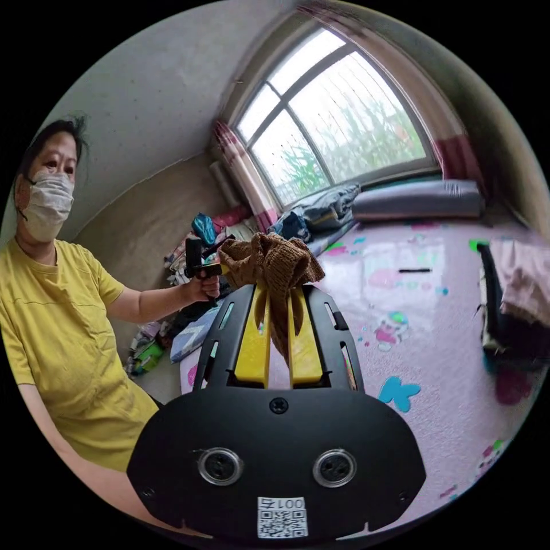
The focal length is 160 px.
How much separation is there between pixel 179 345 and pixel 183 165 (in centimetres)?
364.4

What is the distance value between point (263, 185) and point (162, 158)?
83.10 inches

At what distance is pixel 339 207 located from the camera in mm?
1188

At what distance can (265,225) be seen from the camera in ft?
8.846

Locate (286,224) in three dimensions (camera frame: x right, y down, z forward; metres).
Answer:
(0.079, -0.471, 1.308)

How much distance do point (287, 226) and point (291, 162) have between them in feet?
5.045

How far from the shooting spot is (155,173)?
2339 mm

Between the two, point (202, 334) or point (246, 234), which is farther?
point (246, 234)

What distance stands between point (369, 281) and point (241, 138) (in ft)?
10.343

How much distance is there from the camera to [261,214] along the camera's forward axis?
2635mm

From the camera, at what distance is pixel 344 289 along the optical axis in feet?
2.266

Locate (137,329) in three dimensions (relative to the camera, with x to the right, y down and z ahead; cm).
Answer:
(-279.5, 99.0, 243.2)

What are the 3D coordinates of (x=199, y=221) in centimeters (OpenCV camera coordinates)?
(-133.9, -102.1, 251.0)

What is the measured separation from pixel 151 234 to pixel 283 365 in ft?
11.241

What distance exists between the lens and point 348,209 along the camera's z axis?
124.8 cm

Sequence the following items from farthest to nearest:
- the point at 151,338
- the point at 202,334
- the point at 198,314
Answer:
the point at 151,338 → the point at 198,314 → the point at 202,334

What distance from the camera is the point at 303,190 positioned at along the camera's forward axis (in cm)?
225.1

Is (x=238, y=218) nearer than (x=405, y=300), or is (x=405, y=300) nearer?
(x=405, y=300)

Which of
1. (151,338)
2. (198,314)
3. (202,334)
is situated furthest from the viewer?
(151,338)

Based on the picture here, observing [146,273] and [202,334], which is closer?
[202,334]

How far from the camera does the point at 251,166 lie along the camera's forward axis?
2.315 meters

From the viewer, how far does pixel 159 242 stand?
8.652 ft

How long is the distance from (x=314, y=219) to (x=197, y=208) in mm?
2731
